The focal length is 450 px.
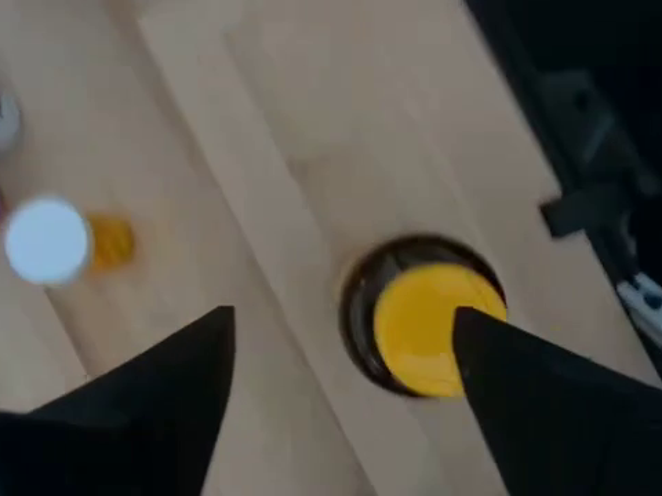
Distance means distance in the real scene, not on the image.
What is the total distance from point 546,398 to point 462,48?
28.0 cm

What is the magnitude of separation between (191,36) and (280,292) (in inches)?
7.17

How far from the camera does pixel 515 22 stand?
0.301 metres

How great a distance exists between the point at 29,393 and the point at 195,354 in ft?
0.962

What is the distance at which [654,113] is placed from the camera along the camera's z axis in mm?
302

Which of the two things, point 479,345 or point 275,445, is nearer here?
point 479,345

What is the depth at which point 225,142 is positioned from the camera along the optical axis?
11.64 inches

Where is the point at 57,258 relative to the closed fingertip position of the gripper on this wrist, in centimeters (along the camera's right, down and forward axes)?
(-14.9, -1.5, 11.7)

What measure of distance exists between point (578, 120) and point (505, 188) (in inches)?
2.59

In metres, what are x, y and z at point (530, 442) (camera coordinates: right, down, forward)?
(0.034, 0.034, 0.077)

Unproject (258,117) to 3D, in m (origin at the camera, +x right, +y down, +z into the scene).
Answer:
(-0.048, -0.087, 0.296)

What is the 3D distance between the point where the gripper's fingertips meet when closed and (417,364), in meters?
0.066

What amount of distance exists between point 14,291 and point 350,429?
24.6cm

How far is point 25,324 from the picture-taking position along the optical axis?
0.291 m

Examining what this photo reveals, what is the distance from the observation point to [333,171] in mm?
297

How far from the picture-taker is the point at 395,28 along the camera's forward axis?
11.76 inches

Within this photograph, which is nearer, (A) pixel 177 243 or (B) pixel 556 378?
(B) pixel 556 378

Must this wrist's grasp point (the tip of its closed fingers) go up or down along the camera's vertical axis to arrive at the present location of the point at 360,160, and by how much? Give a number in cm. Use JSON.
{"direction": "up", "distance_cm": 7.8}

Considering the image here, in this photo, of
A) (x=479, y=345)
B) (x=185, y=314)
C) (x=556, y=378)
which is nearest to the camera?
(x=556, y=378)

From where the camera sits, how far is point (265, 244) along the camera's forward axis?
0.296m

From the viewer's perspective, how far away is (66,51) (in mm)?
293

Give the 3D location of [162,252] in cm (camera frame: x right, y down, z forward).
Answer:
(-11.3, 0.3, 29.4)

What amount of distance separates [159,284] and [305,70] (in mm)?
173

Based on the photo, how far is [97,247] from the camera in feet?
0.822

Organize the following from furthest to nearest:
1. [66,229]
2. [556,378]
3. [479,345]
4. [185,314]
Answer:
[185,314]
[66,229]
[479,345]
[556,378]

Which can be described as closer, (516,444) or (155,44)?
(516,444)

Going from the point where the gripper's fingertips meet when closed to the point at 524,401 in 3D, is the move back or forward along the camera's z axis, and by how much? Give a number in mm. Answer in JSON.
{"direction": "back", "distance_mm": 31}
